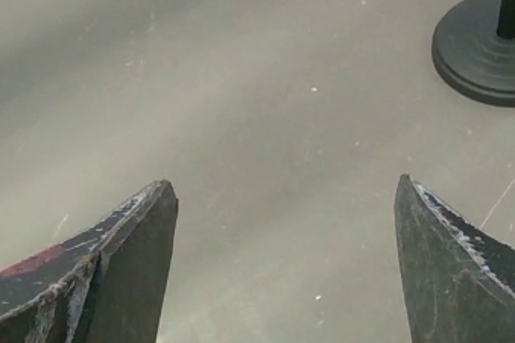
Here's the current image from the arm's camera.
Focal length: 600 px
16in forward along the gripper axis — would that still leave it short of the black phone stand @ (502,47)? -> no
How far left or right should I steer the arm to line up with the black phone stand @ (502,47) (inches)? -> right by 6.2in
